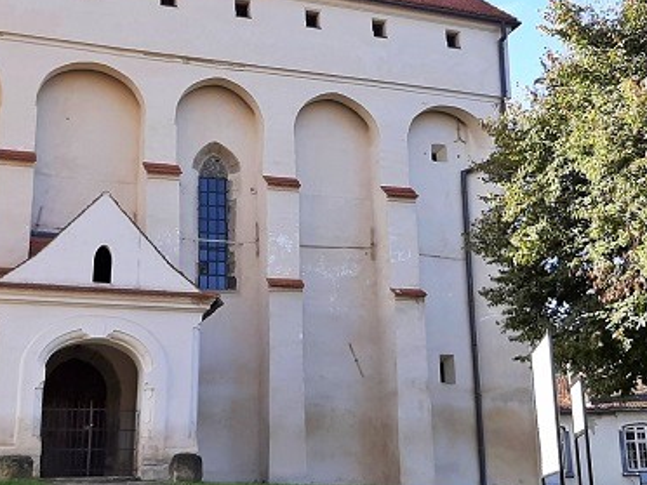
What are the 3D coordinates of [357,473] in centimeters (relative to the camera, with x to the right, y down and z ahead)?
(74, 509, 2263)

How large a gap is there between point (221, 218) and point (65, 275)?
18.0 feet

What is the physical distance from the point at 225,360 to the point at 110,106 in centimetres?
629

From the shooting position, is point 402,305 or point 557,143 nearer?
point 557,143

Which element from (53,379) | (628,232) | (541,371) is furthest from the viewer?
(53,379)

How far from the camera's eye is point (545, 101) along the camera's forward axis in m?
13.3

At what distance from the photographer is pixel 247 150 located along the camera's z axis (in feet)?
77.9

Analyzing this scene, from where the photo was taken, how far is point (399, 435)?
22.3m

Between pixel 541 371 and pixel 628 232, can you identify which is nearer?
pixel 541 371

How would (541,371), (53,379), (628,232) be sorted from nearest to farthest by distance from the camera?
(541,371)
(628,232)
(53,379)

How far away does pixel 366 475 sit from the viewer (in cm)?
2268

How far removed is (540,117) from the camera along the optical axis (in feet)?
43.6

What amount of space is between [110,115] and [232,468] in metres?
8.27

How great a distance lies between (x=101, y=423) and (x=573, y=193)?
39.0 feet

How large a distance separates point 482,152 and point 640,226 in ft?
47.7

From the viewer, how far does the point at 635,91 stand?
11.2 m

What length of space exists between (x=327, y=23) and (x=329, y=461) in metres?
10.3

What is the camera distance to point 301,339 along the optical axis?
2223 centimetres

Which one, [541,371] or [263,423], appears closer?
[541,371]

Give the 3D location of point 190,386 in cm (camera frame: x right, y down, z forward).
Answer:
(-245, 265, 1873)

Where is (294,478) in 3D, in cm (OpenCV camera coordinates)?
(-61, 491, 2132)

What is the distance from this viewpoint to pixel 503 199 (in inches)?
547

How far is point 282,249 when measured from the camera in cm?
2260
